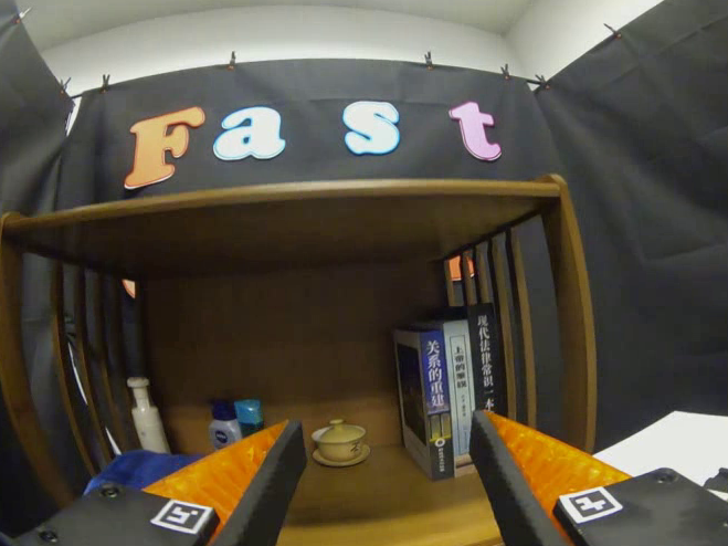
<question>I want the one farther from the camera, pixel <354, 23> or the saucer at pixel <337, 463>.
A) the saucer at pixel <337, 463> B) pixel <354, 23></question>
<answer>B)</answer>
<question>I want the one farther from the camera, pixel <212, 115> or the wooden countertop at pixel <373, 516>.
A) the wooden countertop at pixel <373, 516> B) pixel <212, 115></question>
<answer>B)</answer>
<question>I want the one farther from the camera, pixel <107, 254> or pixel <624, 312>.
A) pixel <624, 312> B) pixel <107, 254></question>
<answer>A)</answer>
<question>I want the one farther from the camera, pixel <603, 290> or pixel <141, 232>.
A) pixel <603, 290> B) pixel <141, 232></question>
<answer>A)</answer>
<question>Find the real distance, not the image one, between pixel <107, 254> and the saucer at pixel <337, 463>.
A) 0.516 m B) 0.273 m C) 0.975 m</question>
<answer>A)</answer>
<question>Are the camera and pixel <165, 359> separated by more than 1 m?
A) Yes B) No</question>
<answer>B)</answer>
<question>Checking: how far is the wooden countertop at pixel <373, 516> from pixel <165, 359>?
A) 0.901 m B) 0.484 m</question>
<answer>B)</answer>
